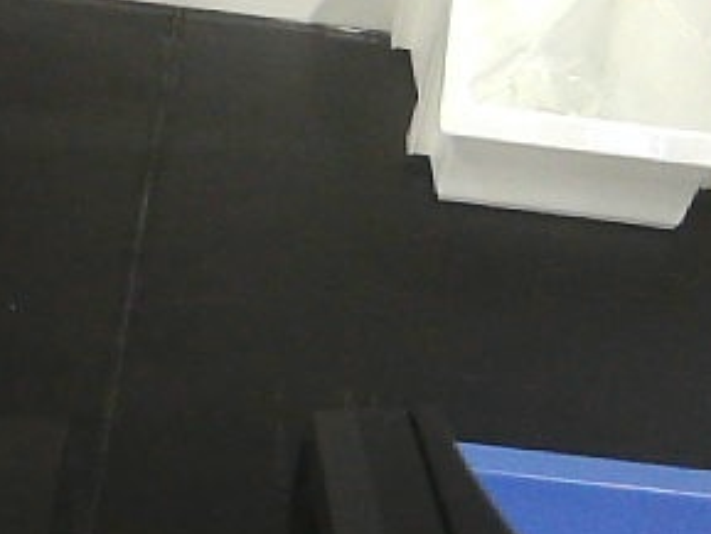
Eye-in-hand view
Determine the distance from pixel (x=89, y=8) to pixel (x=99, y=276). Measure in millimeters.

They're about 273 mm apart.

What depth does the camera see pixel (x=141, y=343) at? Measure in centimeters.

Its depth is about 51.4 cm.

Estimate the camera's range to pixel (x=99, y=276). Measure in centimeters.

Approximately 54.3 cm.

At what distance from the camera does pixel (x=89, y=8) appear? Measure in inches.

Close to 29.6 in.

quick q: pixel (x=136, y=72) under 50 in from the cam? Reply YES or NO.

YES

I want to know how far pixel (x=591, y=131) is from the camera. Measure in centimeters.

About 60.7 cm from the camera.

